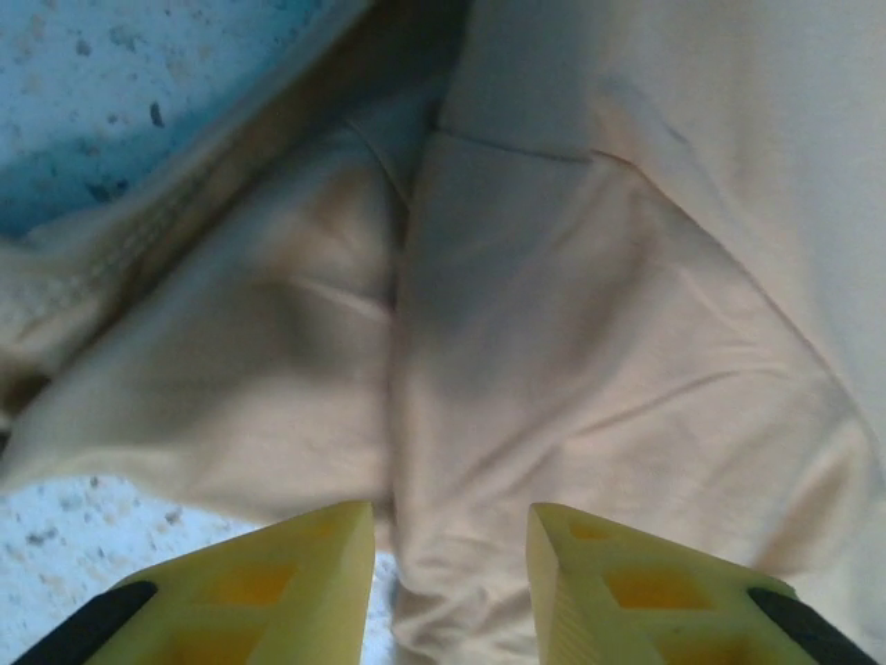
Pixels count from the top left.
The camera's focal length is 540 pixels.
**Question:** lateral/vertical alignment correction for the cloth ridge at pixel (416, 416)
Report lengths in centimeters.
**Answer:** Left 0.7 cm, up 0.8 cm.

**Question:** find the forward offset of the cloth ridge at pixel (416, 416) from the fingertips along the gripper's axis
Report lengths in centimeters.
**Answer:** 2.3 cm.

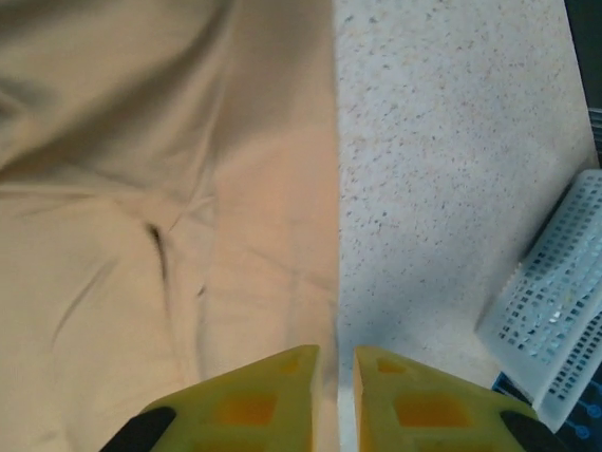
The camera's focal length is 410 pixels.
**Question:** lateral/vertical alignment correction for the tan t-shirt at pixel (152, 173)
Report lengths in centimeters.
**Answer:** Left 8.4 cm, up 0.6 cm.

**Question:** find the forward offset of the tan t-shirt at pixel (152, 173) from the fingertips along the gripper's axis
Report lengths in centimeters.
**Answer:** 10.4 cm.

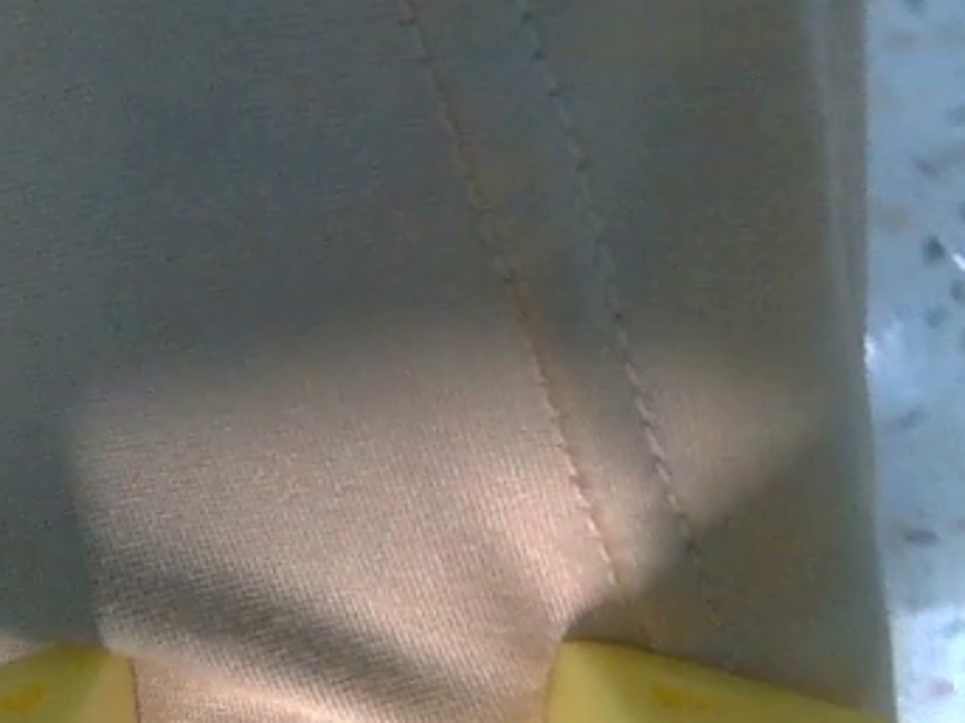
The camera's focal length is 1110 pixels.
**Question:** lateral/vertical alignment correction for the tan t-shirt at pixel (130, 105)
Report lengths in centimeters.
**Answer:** Left 1.4 cm, up 5.2 cm.

